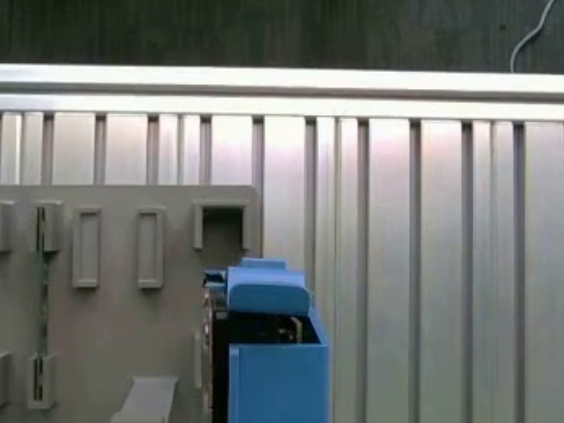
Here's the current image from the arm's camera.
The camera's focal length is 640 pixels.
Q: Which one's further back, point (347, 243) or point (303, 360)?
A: point (347, 243)
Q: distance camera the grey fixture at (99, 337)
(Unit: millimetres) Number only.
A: 458
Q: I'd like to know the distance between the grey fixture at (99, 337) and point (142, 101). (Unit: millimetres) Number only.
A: 178
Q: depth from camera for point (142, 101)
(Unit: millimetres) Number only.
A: 479
